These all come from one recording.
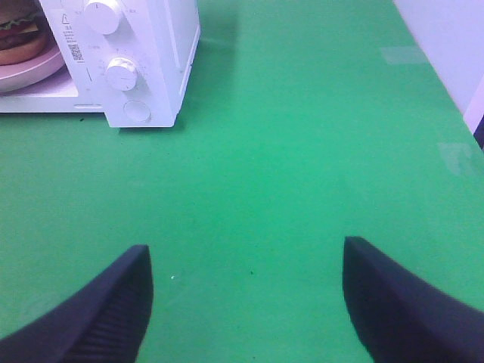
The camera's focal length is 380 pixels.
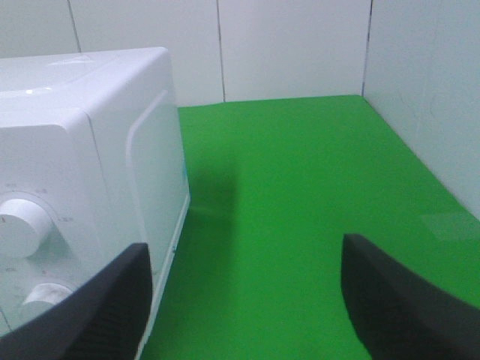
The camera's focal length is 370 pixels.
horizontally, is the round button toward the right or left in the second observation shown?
left

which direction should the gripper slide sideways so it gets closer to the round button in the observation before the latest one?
left

